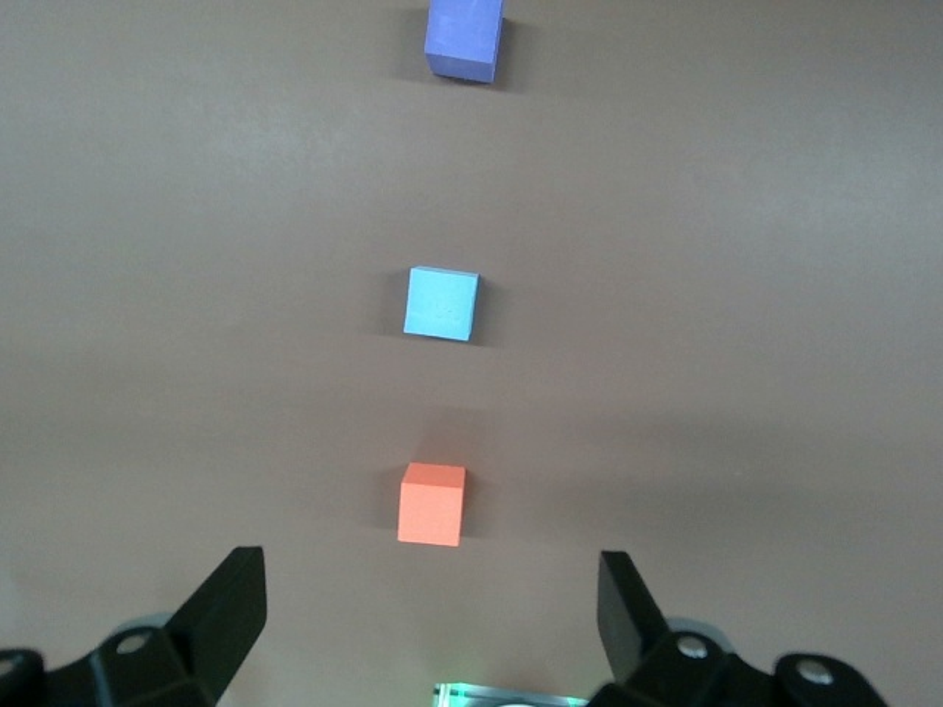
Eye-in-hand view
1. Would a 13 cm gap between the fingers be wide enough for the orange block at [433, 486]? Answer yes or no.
Yes.
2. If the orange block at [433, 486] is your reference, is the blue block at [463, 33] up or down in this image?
Up.
